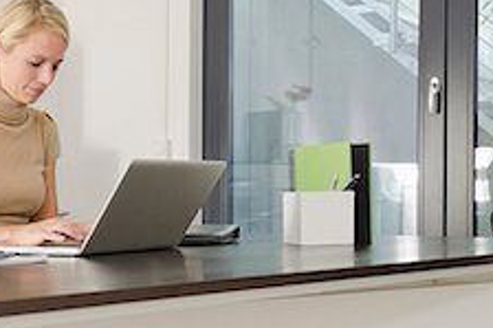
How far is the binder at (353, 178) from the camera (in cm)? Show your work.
Endpoints: (356, 142), (356, 247)
Actual span ≈ 22.8 cm
Apparent span = 247 − 142 = 105 px
Focal length ≈ 1160 px
Distance = focal length × actual span / apparent span = 1160 × 22.8 / 105 = 251.9 cm
